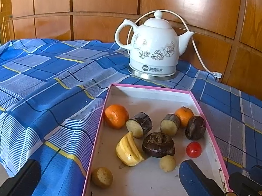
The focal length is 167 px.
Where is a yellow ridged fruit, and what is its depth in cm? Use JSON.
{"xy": [129, 150], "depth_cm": 21.8}
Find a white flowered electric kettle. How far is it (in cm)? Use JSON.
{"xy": [154, 50], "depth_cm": 40.9}
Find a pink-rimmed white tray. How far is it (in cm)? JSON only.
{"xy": [152, 88], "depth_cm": 35.8}
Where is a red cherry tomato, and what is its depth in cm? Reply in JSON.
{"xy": [193, 149], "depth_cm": 22.4}
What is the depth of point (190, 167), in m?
0.095
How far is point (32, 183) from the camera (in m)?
0.089
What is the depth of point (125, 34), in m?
0.664
